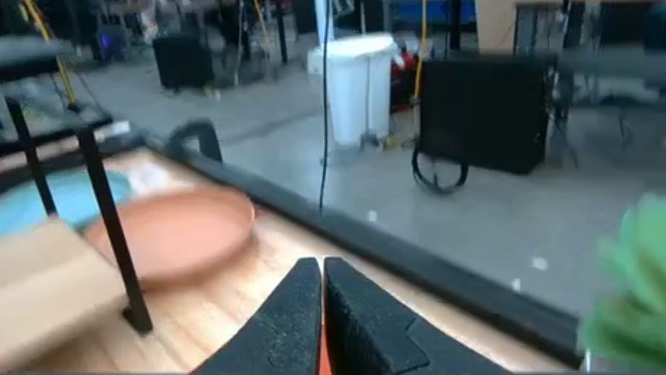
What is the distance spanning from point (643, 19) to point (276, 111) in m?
2.439

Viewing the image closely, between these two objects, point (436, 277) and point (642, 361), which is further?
point (436, 277)

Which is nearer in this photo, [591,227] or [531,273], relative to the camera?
[531,273]

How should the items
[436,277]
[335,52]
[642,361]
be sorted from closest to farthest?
[642,361]
[436,277]
[335,52]

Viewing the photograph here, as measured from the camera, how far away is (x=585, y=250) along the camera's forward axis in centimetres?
187.7

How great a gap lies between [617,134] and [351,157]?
151.4cm

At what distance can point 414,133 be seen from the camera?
3.194 m

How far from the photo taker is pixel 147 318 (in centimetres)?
36.4

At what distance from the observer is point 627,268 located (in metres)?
0.176

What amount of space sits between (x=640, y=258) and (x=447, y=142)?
2.349m

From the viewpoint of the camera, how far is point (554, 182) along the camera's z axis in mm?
2401

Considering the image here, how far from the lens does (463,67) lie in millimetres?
2403

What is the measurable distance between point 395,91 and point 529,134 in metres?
1.316

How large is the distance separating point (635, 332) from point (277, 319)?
141 millimetres

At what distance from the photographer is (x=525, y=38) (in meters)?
2.648

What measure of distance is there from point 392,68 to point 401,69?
2.81 inches

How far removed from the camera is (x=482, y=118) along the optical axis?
2.452 m

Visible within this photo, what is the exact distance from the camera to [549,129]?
267.8 cm

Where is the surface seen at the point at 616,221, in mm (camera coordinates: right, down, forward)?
(1146, 139, 2043)

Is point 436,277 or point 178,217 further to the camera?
point 178,217

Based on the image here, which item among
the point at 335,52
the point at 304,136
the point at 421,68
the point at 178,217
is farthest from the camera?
the point at 304,136

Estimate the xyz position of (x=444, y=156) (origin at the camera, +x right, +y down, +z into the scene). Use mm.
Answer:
(559, -157, 2473)

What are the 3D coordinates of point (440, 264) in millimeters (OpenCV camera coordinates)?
(90, 66, 410)
